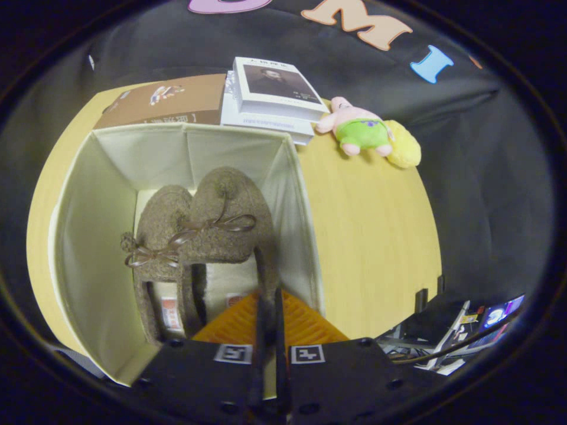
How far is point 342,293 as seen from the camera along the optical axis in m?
0.33

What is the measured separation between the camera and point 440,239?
2.740ft

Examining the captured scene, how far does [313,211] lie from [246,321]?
290 millimetres

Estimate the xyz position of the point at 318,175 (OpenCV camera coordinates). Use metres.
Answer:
(0.073, -0.091, 0.398)

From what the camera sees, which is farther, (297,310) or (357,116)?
(357,116)

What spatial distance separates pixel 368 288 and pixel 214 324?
35.8 cm

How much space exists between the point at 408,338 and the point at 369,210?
1.56 m

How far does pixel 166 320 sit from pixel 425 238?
2.204 ft

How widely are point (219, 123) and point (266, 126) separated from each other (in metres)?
0.08

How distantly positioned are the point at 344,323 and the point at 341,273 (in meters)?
0.12

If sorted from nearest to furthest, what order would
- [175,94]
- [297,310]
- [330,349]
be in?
[330,349] < [297,310] < [175,94]

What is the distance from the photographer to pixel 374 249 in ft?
1.27

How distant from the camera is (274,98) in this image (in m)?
0.28

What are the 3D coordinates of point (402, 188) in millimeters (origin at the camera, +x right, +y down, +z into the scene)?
(372, -89, 521)

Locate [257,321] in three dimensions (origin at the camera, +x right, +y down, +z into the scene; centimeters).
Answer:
(-1.4, 7.0, 9.2)

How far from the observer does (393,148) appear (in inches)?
19.40

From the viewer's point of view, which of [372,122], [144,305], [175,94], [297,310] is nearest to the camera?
[297,310]

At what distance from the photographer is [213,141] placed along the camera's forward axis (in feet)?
0.53

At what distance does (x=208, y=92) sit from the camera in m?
0.28

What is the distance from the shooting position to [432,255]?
484 mm

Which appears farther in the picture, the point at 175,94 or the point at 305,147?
the point at 305,147

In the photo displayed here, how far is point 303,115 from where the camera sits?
0.32m

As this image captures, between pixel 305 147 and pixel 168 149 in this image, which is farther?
pixel 305 147
